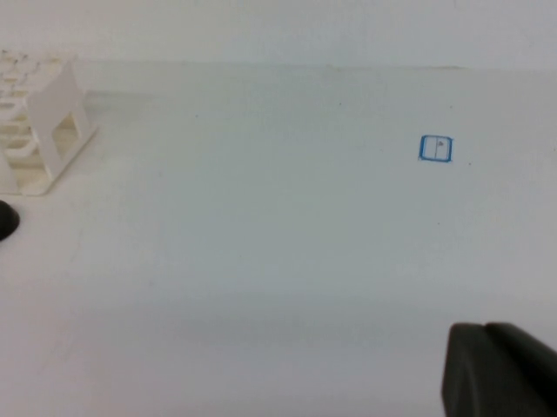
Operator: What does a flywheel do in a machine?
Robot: It stores rotational energy to smooth out changes in shaft speed.
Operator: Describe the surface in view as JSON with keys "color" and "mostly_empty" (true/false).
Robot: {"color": "white", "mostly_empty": true}
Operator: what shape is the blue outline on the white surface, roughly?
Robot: Roughly square
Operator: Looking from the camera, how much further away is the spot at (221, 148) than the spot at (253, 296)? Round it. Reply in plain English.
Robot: Relative to the spot at (253, 296), the spot at (221, 148) is further back by 5 inches.
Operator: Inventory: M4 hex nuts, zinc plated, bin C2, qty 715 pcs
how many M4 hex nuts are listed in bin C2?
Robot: 715 pcs
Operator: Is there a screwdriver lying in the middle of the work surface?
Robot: No, there's no screwdriver there.
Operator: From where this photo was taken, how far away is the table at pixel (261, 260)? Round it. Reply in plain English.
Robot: The distance from the camera to the table at pixel (261, 260) comes out to 14 inches.
